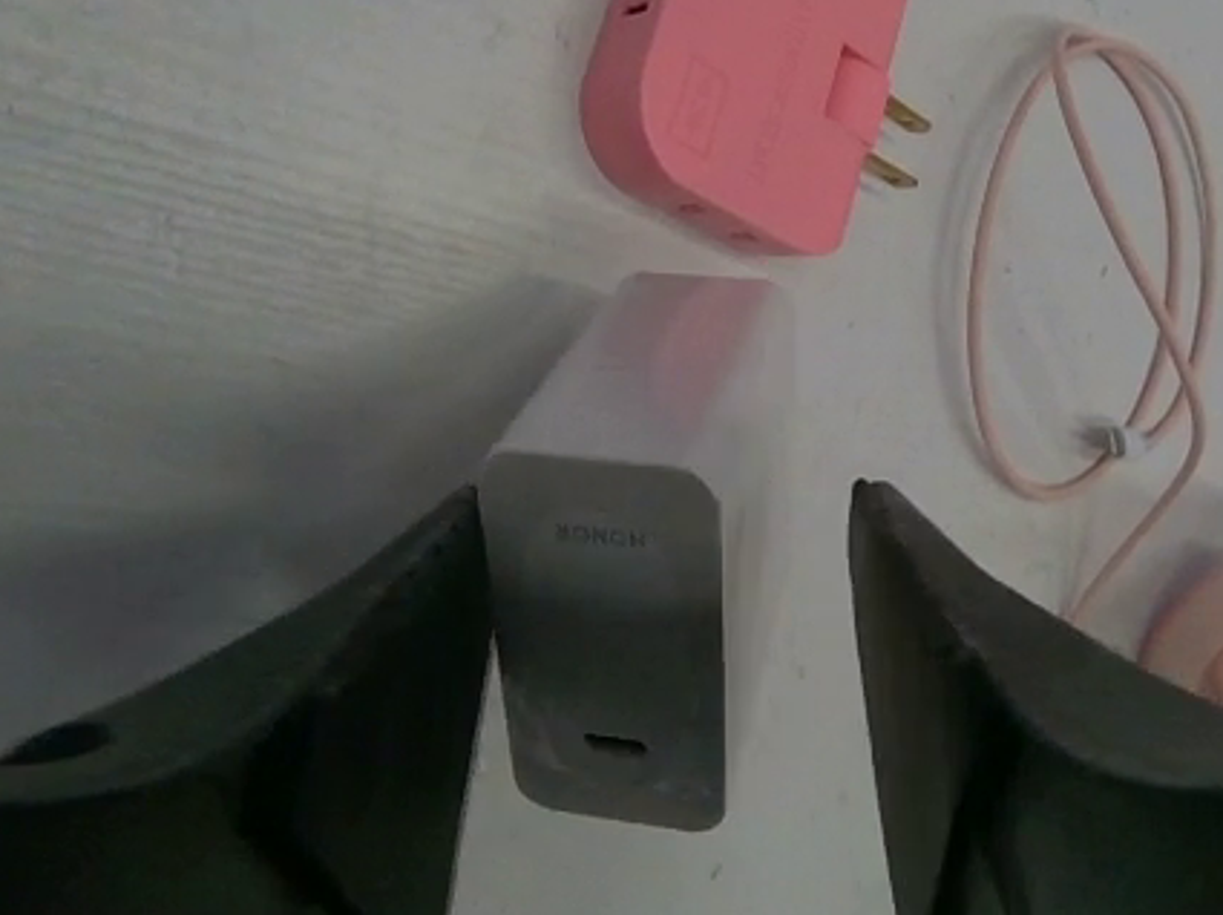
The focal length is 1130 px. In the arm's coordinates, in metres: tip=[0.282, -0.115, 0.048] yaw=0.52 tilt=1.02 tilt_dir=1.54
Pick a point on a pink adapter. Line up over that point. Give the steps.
Pink adapter: at (743, 38)
Where the gripper would land: (678, 499)
Offset right in the picture ≈ 0.033 m
Offset up in the picture ≈ 0.069 m
Picture right, in the arm's axes = (cos(yaw), sin(yaw)) = (cos(0.52), sin(0.52)) = (0.868, 0.497)
Picture up, in the arm's axes = (-sin(yaw), cos(yaw)) = (-0.497, 0.868)
Move = offset right × picture right + offset up × picture up = 0.033 × (0.868, 0.497) + 0.069 × (-0.497, 0.868) = (-0.006, 0.076) m
Goal = tip + move = (0.282, -0.115) + (-0.006, 0.076) = (0.276, -0.039) m
Length of the move = √((-0.006)² + 0.076²) = 0.076 m
Already lined up (within 0.02 m)? 0.076 ≥ 0.02, so no
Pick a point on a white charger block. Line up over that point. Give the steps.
White charger block: at (637, 536)
Where the gripper would land: (678, 499)
Offset right in the picture ≈ -0.018 m
Offset up in the picture ≈ 0.000 m
Picture right, in the arm's axes = (cos(yaw), sin(yaw)) = (cos(0.52), sin(0.52)) = (0.868, 0.497)
Picture up, in the arm's axes = (-sin(yaw), cos(yaw)) = (-0.497, 0.868)
Move = offset right × picture right + offset up × picture up = -0.018 × (0.868, 0.497) + 0.000 × (-0.497, 0.868) = (-0.016, -0.009) m
Goal = tip + move = (0.282, -0.115) + (-0.016, -0.009) = (0.266, -0.124) m
Length of the move = √((-0.016)² + (-0.009)²) = 0.018 m
Already lined up (within 0.02 m)? 0.018 < 0.02, so yes
